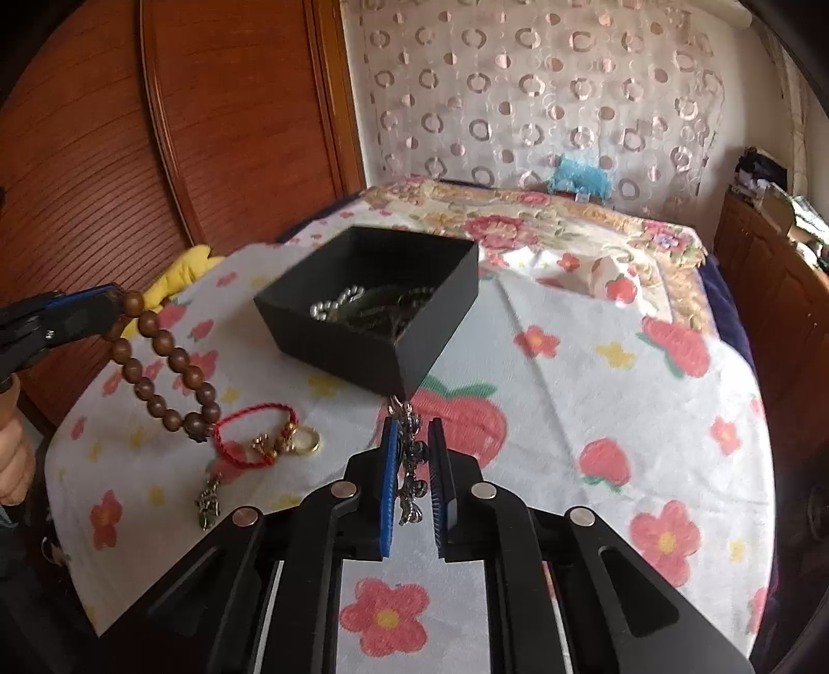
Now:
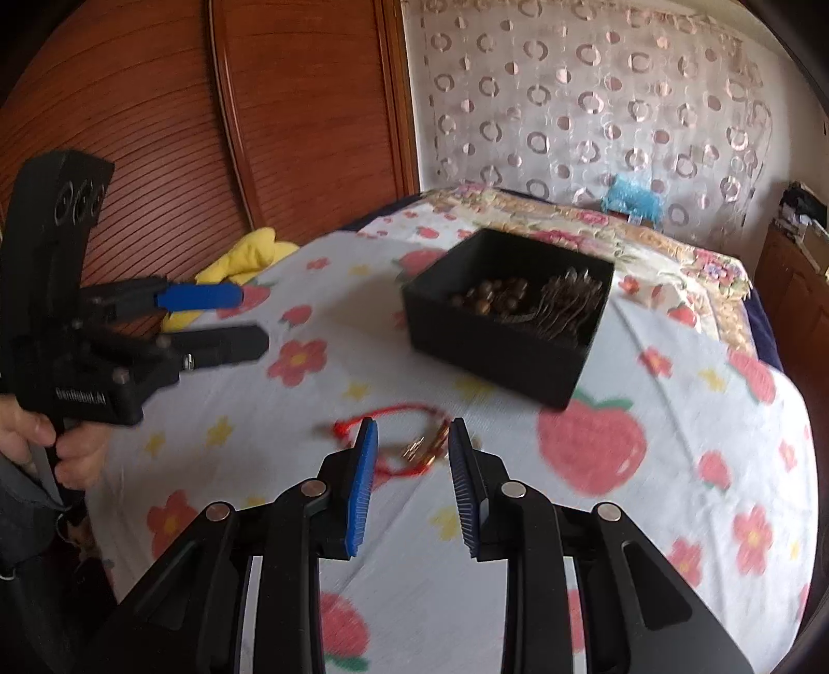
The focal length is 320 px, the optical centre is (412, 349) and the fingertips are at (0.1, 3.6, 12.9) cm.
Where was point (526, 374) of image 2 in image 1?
[358, 369]
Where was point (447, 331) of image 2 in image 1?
[293, 334]
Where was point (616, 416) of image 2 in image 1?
[471, 404]
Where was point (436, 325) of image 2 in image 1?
[287, 329]
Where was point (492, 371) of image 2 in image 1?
[336, 368]
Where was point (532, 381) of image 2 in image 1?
[366, 375]
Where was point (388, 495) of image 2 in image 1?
[242, 487]
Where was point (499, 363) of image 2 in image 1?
[336, 361]
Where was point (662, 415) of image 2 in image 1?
[534, 399]
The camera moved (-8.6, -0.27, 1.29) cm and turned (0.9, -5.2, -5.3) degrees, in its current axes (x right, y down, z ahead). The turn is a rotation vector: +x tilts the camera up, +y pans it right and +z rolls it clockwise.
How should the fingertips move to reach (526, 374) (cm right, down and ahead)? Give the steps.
In image 1: (358, 369)
Lens distortion: small
Corrected for the turn = (358, 369) rotated by (-0.9, 5.2, 5.3) degrees = (386, 370)
Disparity in x = 386 - 526 = -140 px
Pixels from centre = 386 - 412 = -26 px
Depth = (focal length × move right - pixels from centre × move ahead) / disparity = (320 × (-8.6) - (-26) × 1.29) / (-140) = (-2752 - (-33.54)) / (-140) = -2718.46 / (-140) = 19.4 cm
Right of the camera ≈ 7.2 cm
Down from the camera ≈ 1.6 cm
From the fingertips = (right, down, depth) - fingertips = (7.2, 1.6, 19.4) - (0.1, 3.6, 12.9) = (7.1, -2.0, 6.5) cm
Between the fingers? no
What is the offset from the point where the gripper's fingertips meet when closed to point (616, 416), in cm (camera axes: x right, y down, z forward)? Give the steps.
In image 1: (471, 404)
Lens distortion: too large to triangulate
Estimated depth ≈ 18.0 cm
Right of the camera ≈ 13.7 cm
Down from the camera ≈ 4.5 cm
From the fingertips = (right, down, depth) - fingertips = (13.7, 4.5, 18.0) - (0.1, 3.6, 12.9) = (13.6, 0.9, 5.1) cm
Between the fingers? no
